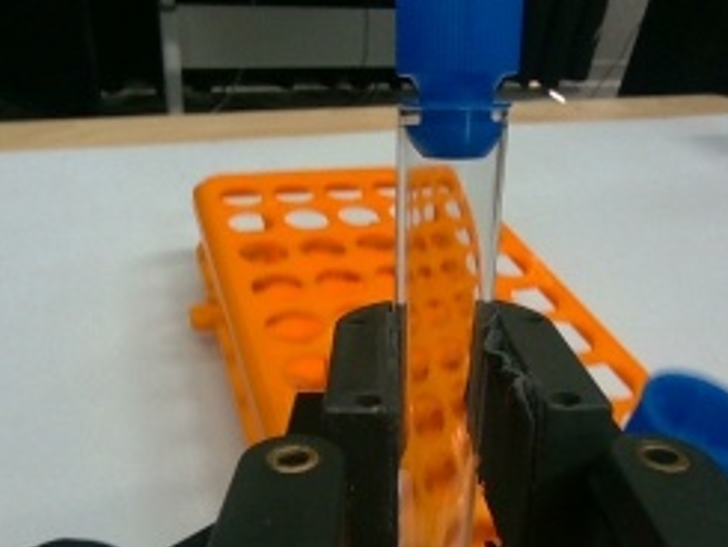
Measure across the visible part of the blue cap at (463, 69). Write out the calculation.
True span ≈ 1.3 cm
Edges: (396, 69), (515, 69)
Span in the image = 515 − 396 = 119 px
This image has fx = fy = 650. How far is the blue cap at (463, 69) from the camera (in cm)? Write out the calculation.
Depth = focal length × true span / span in the image = 650 × 1.3 / 119 = 7.1 cm
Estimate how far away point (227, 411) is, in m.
0.240
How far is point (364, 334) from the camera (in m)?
0.096
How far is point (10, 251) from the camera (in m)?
0.301
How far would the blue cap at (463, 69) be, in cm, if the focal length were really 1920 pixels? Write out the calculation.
Depth = focal length × true span / span in the image = 1920 × 1.3 / 119 = 21.0 cm
